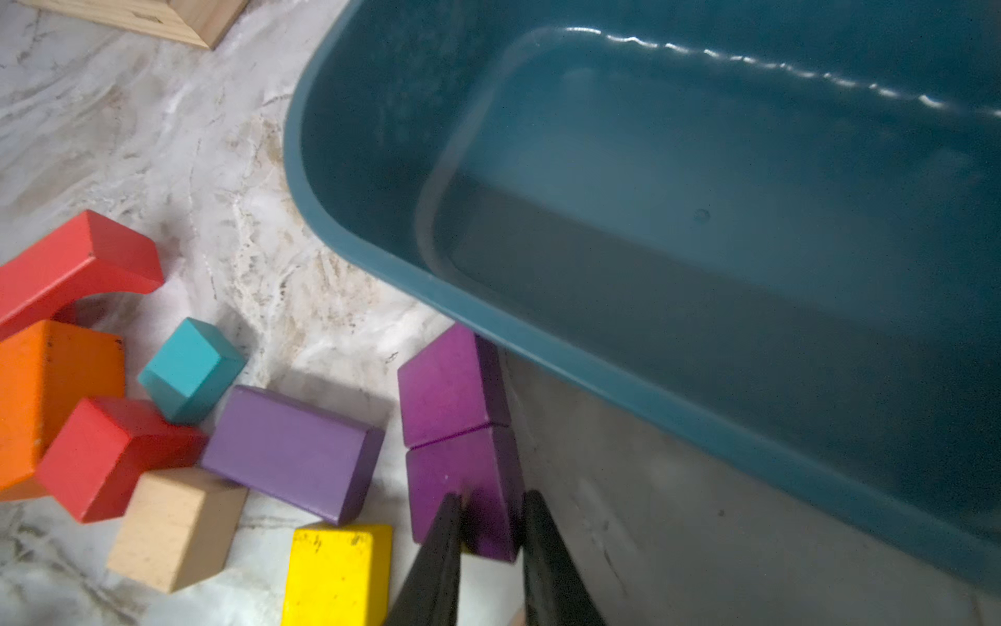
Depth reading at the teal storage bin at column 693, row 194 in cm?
13.7
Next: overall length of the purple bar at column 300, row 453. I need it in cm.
6.2
